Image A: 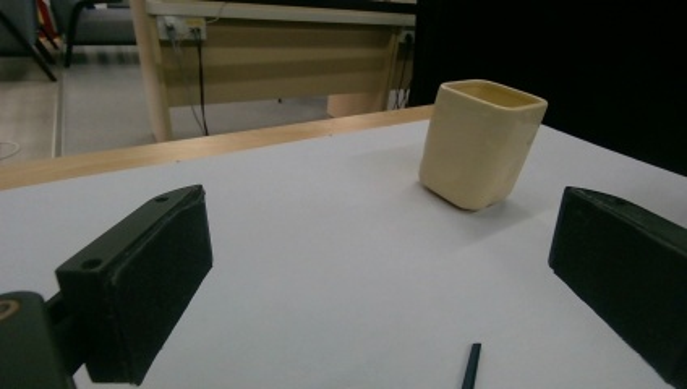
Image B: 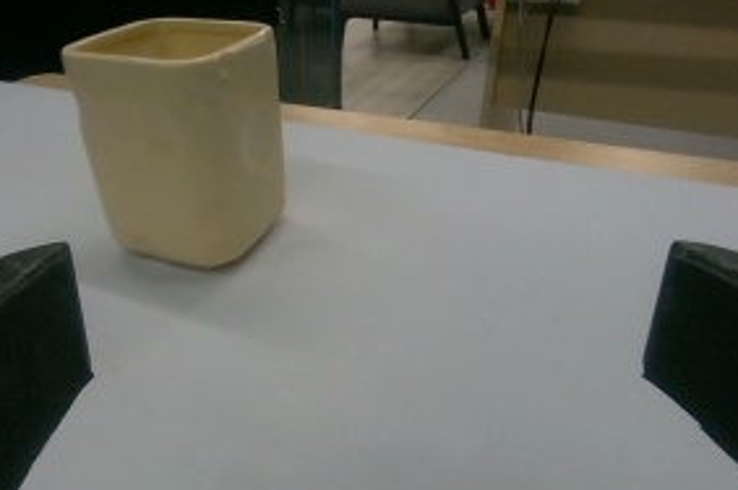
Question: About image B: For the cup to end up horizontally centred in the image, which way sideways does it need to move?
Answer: right

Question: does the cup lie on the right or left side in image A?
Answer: right

